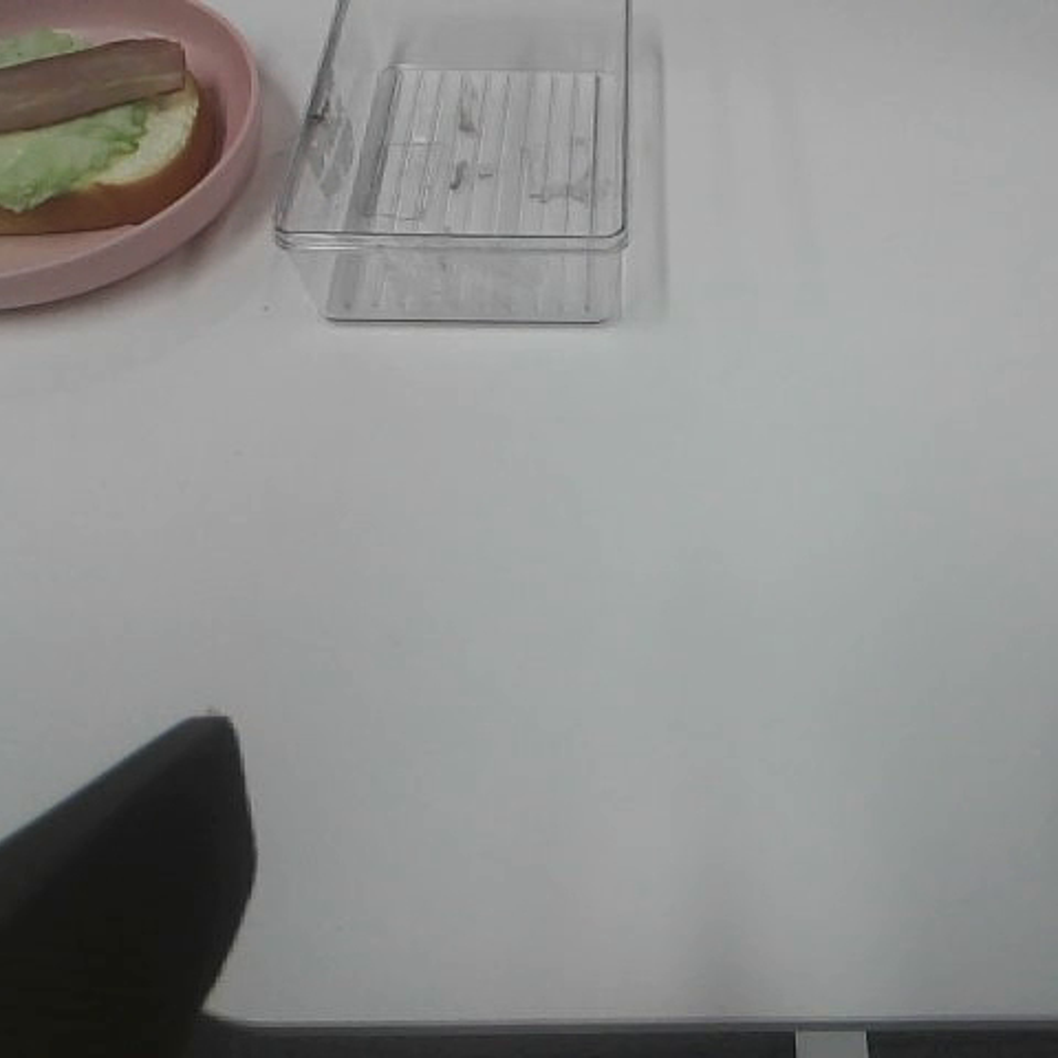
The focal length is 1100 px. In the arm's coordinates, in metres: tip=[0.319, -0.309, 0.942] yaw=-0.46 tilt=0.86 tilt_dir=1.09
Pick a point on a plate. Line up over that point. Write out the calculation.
Plate: at (3, 270)
Where the gripper would land: (620, 969)
Error right in the picture ≈ -0.251 m
Error up in the picture ≈ 0.265 m
Picture right, in the arm's axes = (cos(yaw), sin(yaw)) = (cos(-0.46), sin(-0.46)) = (0.896, -0.444)
Picture up, in the arm's axes = (-sin(yaw), cos(yaw)) = (0.444, 0.896)
Move = error right * picture right + error up * picture up = -0.251 * (0.896, -0.444) + 0.265 * (0.444, 0.896) = (-0.107, 0.349) m
New position = tip + move = (0.319, -0.309) + (-0.107, 0.349) = (0.212, 0.040) m
Length of the move = sqrt((-0.107)^2 + 0.349^2) = 0.365 m
Lined up before the move (within 0.02 m)? 0.365 >= 0.02, so no
